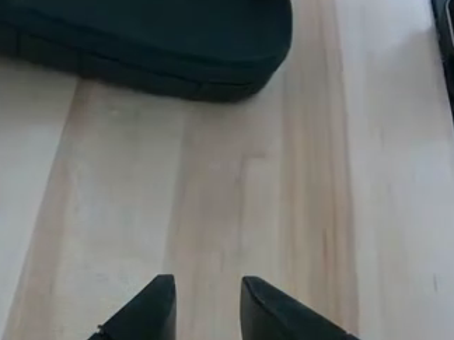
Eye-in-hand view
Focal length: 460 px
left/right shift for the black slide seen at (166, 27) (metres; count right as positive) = -0.011
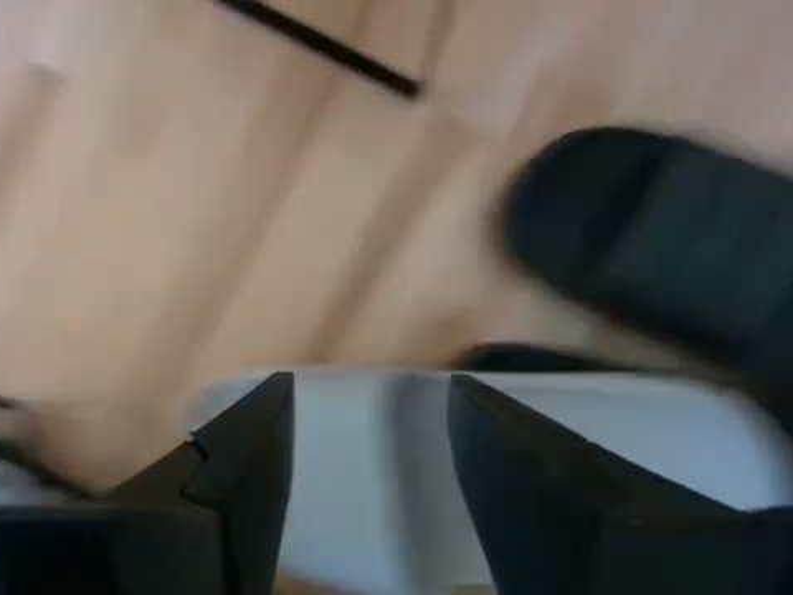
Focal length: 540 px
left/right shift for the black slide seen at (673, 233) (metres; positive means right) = 0.142
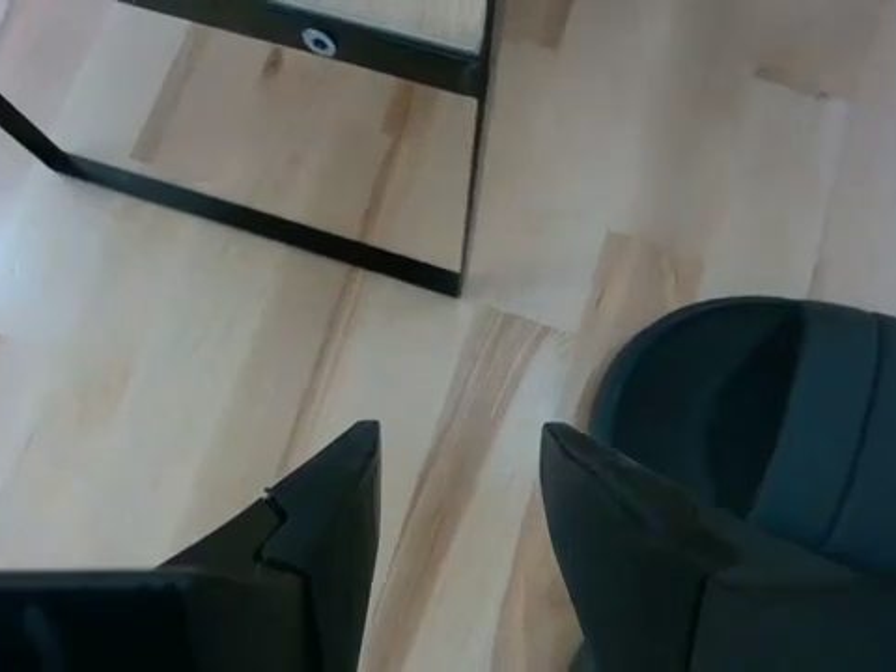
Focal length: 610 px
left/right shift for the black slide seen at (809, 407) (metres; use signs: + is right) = 0.121
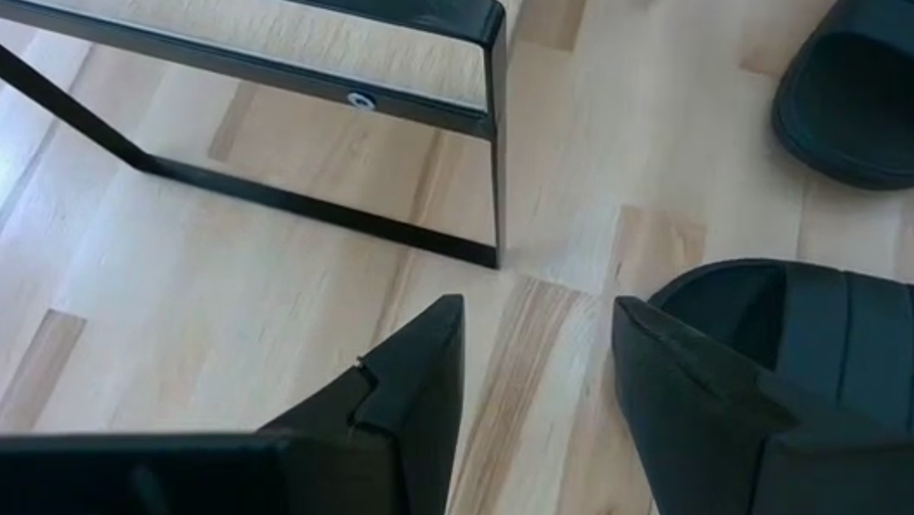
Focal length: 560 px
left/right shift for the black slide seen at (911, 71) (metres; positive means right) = 0.189
